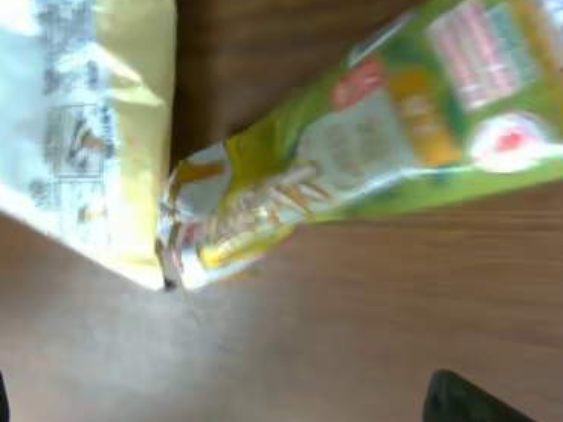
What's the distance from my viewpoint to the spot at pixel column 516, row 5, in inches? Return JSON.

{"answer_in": 4.7}

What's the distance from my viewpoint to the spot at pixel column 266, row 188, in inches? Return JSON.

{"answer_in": 6.2}

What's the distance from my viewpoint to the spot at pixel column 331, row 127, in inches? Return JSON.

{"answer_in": 5.7}

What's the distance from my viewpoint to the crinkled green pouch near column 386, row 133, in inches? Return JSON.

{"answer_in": 5.3}

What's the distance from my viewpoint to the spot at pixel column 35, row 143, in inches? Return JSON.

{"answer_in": 7.9}

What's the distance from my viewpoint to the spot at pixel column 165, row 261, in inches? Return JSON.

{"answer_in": 9.1}

